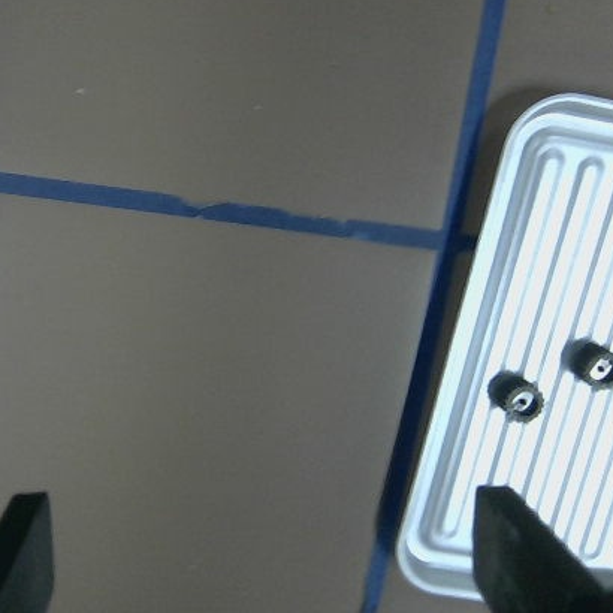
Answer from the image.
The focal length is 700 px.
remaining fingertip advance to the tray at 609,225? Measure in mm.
~183 millimeters.

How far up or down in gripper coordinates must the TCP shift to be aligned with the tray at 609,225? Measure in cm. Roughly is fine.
Up by 5 centimeters.

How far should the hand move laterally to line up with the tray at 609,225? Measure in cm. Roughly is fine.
Right by 18 centimeters.

